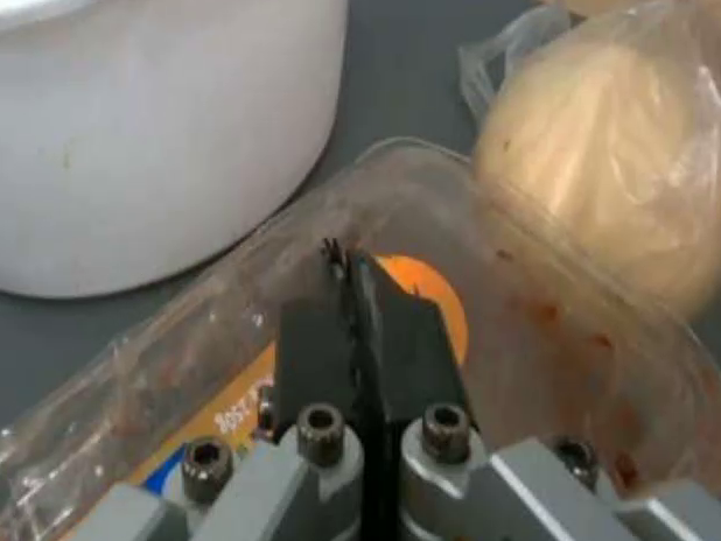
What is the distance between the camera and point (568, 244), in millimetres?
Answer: The camera is 156 millimetres from point (568, 244).
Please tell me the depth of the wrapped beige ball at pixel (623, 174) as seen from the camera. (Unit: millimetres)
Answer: I'd say 152 millimetres.
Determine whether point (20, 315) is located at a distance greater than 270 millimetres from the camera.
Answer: Nope.
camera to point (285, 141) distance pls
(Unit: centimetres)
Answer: About 21.0 centimetres from the camera.
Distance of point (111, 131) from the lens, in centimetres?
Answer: Around 15.8 centimetres.
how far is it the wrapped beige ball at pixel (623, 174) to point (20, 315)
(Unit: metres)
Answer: approx 0.197 metres
